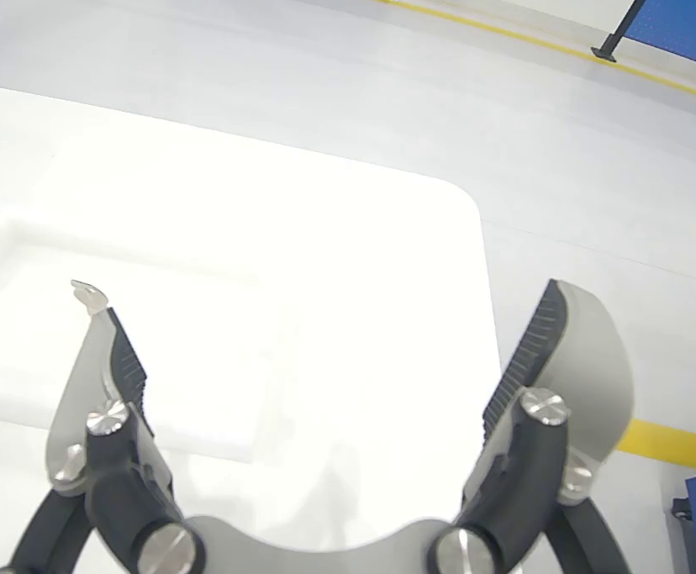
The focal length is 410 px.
Q1. distance camera the spot at pixel <616, 22>
A1. Depth: 8.1 feet.

Q2. For the spot at pixel <384, 111> and the spot at pixel <632, 321>, whose distance to the camera is larger?
A2. The spot at pixel <384, 111>.

Q3. From the camera's point of view, is the spot at pixel <695, 451> or the spot at pixel <136, 118> farther away?
A3. My answer is the spot at pixel <695, 451>.

Q4. Guess how far the spot at pixel <651, 63> is from the lens.
A4. It's 8.5 feet away.

Q5. How far away from the viewer does the spot at pixel <377, 26> sit?
A5. The depth is 7.5 feet.

Q6. Work out how far the spot at pixel <651, 63> is from the spot at pixel <616, 22>.
A6. Just about 1.2 feet.

Q7. what is distance between the spot at pixel <377, 26> and the spot at pixel <136, 118>
A7. approx 7.5 feet

